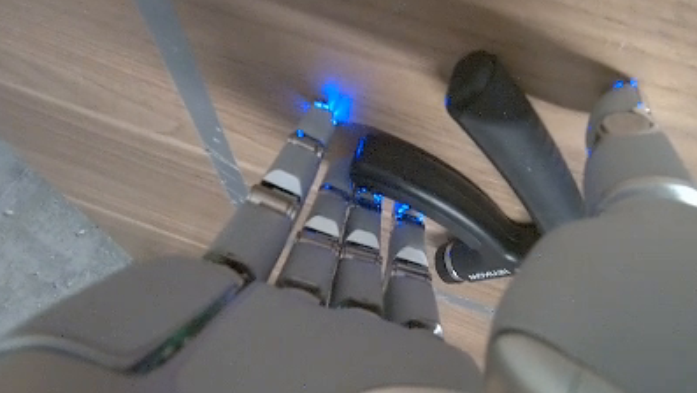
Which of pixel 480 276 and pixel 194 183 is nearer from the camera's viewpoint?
pixel 480 276

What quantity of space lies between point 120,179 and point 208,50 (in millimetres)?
206

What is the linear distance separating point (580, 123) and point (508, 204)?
0.057 metres

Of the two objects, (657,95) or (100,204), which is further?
(100,204)

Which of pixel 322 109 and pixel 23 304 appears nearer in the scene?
pixel 322 109

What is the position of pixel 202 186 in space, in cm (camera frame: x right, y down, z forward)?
(-10.2, -0.6, 29.5)

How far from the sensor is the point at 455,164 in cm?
17.4

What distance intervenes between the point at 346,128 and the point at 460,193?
0.195 ft

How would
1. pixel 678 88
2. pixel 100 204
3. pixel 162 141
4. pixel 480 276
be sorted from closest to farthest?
pixel 678 88, pixel 480 276, pixel 162 141, pixel 100 204

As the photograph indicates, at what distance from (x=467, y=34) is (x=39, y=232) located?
479mm

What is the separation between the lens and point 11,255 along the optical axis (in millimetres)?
421

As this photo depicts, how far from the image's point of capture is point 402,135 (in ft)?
0.569

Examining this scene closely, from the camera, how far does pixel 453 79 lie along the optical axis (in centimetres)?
12.5

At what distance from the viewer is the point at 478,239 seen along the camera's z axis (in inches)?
6.85

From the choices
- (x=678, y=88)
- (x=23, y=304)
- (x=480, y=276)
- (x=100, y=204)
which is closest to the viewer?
(x=678, y=88)

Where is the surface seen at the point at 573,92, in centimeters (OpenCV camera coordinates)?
(7.6, -3.3, 12.5)

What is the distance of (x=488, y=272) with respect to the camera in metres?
0.196

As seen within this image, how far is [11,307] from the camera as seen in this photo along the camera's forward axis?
0.437m

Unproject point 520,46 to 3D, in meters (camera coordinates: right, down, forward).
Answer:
(0.056, -0.044, 0.121)

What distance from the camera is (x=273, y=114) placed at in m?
0.199

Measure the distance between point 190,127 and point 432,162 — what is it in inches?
5.62

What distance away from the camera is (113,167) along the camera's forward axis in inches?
12.84

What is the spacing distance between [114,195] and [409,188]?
31.4 cm
